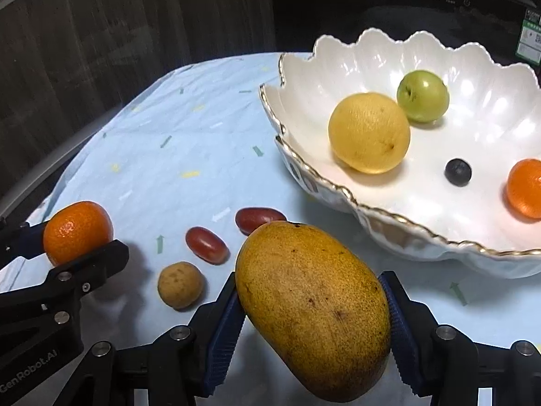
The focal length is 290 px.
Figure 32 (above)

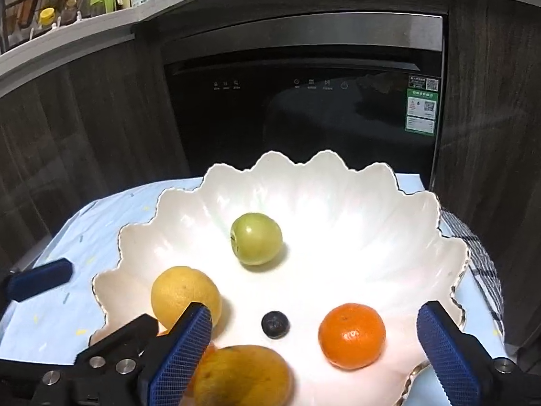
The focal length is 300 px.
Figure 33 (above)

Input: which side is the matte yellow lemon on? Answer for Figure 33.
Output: left
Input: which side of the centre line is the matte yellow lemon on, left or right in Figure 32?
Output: right
